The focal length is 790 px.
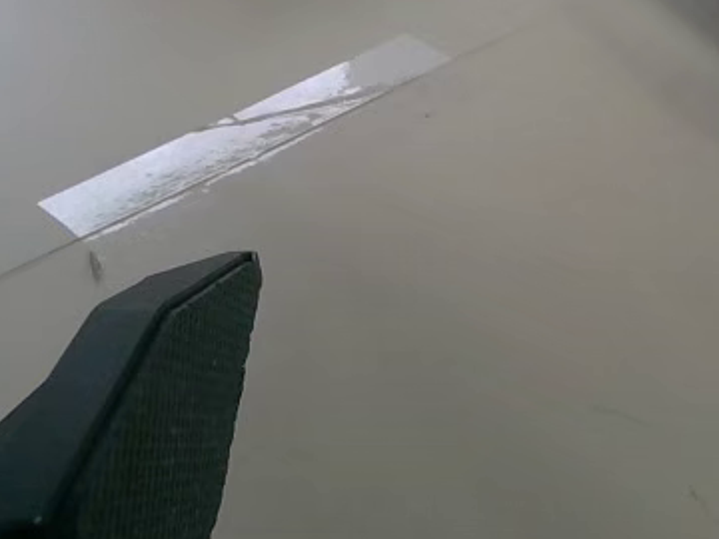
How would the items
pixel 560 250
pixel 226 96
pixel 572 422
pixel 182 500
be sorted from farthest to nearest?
pixel 226 96
pixel 560 250
pixel 572 422
pixel 182 500

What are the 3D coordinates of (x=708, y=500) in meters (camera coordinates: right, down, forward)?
(0.082, 0.055, 0.178)

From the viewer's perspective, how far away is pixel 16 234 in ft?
0.809

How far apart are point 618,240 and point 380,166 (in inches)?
3.35

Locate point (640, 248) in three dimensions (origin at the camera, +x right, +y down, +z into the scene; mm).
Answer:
(91, -6, 244)

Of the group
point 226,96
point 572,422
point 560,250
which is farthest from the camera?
point 226,96

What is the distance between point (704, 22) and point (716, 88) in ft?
0.217

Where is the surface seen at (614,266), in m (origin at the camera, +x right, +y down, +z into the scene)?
(0.080, -0.001, 0.238)

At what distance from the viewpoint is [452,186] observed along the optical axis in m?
0.266

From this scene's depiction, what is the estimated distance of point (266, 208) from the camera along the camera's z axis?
25.7 cm

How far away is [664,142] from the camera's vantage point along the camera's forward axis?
11.36 inches

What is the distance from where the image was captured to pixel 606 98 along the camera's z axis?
1.018 feet

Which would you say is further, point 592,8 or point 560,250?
point 592,8

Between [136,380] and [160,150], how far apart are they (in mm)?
217

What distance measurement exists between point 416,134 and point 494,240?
0.204ft

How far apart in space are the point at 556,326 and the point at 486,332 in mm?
21

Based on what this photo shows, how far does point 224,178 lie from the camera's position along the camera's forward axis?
0.876 feet

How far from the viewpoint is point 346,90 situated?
307 mm

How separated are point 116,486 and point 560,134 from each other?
0.253 m

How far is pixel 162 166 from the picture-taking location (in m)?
0.270

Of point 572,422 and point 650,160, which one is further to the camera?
point 650,160

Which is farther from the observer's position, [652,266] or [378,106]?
[378,106]

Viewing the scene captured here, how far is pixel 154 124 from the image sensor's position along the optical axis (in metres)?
0.288
